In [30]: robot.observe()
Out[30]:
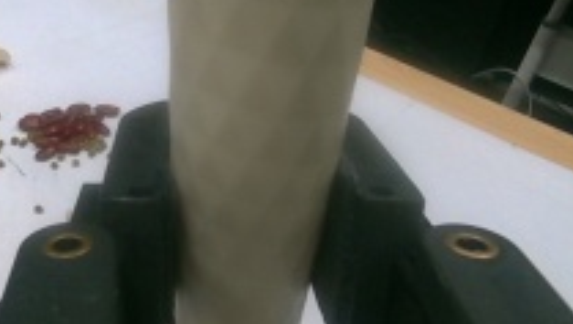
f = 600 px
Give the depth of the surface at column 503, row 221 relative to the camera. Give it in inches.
Looks like 15.6 in.
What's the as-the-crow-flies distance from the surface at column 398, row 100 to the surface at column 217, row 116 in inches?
About 17.3 in apart.
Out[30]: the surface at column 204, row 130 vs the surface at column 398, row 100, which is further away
My answer is the surface at column 398, row 100.
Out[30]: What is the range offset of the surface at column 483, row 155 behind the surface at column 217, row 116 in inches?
Estimated 15.0 in.
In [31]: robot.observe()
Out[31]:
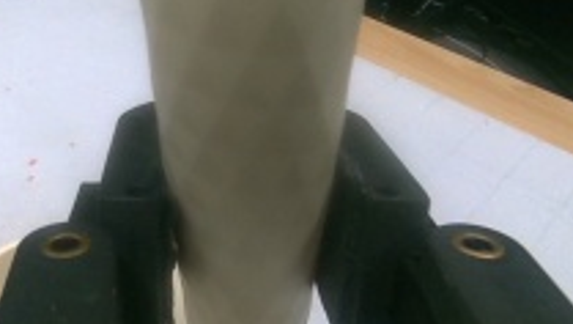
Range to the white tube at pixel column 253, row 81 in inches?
The white tube at pixel column 253, row 81 sits about 2.6 in away.
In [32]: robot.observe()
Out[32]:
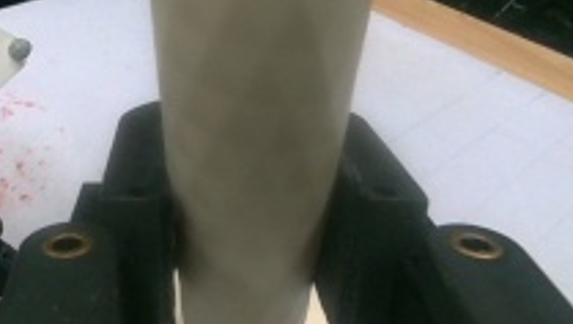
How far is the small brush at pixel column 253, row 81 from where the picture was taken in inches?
Maybe 2.6 in.
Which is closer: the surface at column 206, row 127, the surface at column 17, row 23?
The nearer one is the surface at column 206, row 127.
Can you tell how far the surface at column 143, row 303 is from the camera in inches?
Depth: 3.2 in.
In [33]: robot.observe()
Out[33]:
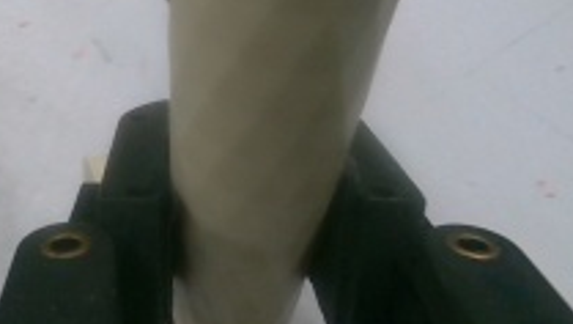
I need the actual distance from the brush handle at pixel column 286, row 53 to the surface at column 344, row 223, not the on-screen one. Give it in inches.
Somewhere around 1.2 in.
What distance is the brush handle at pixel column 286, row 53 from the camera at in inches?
I'd say 2.6 in.
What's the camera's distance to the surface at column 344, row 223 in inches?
3.4 in or so.
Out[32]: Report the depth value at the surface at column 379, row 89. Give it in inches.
The depth is 15.4 in.
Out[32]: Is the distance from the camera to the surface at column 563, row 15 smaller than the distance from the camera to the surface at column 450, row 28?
no
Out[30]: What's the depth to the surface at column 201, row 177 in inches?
About 3.1 in.
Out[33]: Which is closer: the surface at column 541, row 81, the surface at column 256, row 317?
Looks like the surface at column 256, row 317.
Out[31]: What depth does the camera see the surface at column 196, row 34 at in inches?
That's 2.5 in.
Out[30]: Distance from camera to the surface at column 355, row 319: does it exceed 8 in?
no
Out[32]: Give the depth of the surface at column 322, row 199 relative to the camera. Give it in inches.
Close to 3.3 in.
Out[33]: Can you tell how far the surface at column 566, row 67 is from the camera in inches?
Close to 12.7 in.
